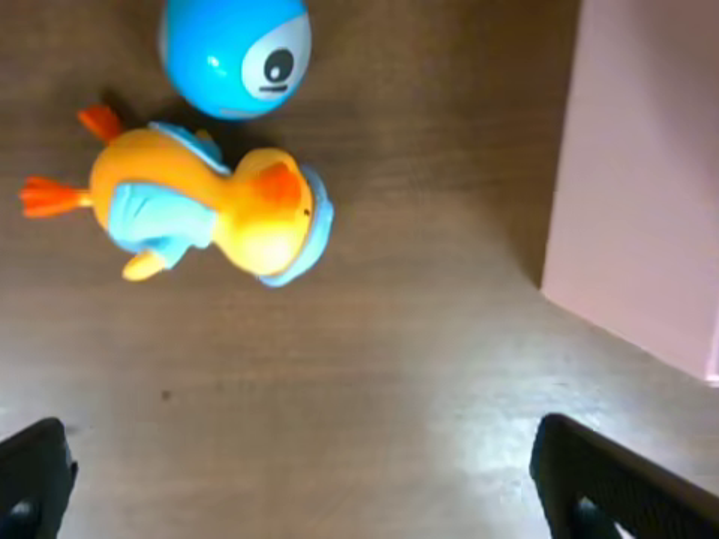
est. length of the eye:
34 mm.
